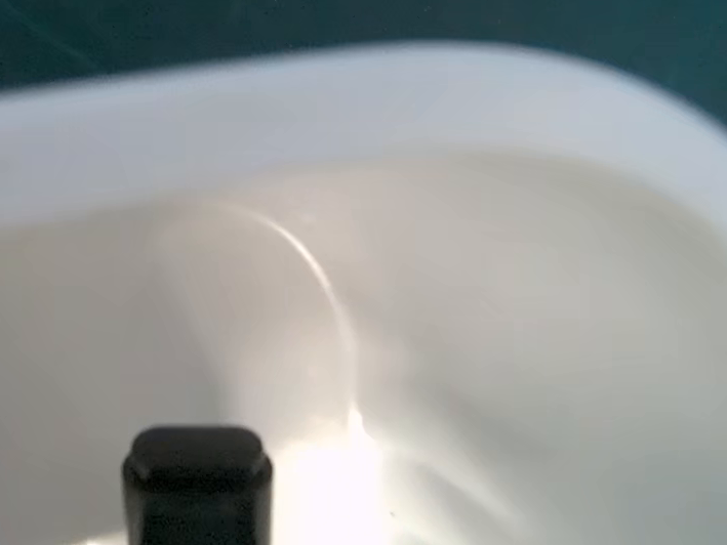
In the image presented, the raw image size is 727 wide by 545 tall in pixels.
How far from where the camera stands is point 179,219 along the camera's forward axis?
0.097m

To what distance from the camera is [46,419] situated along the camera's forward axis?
96 mm

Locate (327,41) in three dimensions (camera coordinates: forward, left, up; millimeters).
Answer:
(103, 6, 33)

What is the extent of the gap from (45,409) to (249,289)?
0.111ft

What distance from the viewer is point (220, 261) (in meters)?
0.102

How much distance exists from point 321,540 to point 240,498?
0.166ft

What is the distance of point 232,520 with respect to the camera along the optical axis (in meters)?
0.083

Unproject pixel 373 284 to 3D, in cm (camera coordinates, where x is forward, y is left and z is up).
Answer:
(11.4, 0.0, -0.1)

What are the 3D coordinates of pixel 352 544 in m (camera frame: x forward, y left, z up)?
(0.133, 0.004, -0.045)

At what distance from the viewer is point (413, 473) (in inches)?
5.08

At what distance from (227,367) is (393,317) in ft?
0.091

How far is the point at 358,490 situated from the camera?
0.130 metres

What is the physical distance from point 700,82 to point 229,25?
0.094m

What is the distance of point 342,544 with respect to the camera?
13.2 cm

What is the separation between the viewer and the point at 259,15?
0.316 ft

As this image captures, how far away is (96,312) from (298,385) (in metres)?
0.036

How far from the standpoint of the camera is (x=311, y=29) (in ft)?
0.331
